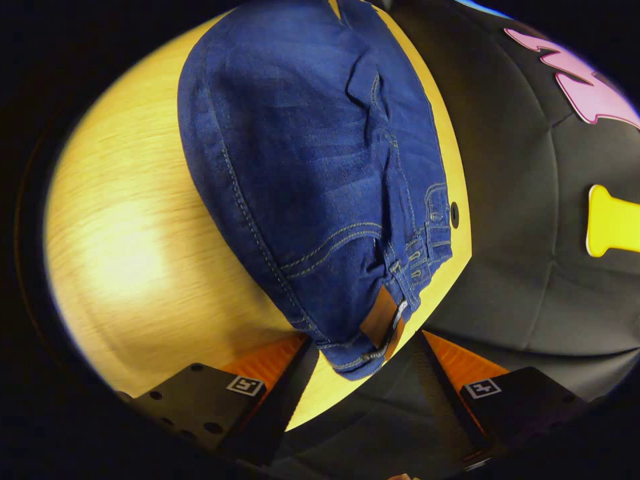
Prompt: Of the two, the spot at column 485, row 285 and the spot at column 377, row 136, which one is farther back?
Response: the spot at column 485, row 285

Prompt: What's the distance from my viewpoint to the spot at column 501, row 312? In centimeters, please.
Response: 41.3 centimetres

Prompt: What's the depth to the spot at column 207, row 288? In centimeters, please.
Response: 9.2 centimetres

